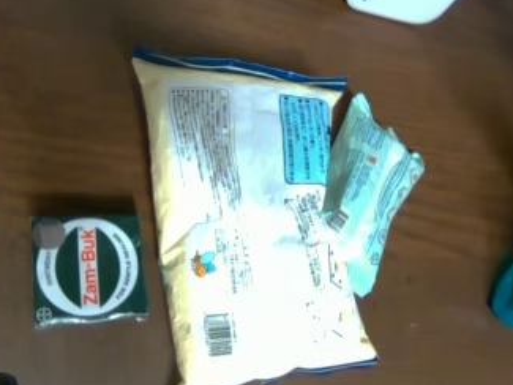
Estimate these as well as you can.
Q: Does the green Zam-Buk box seen at 89,246 measure less than 0.026 meters in width?
A: no
Q: Does the green Zam-Buk box seen at 89,246 have to move left or right to be centred horizontally in the picture?
A: right
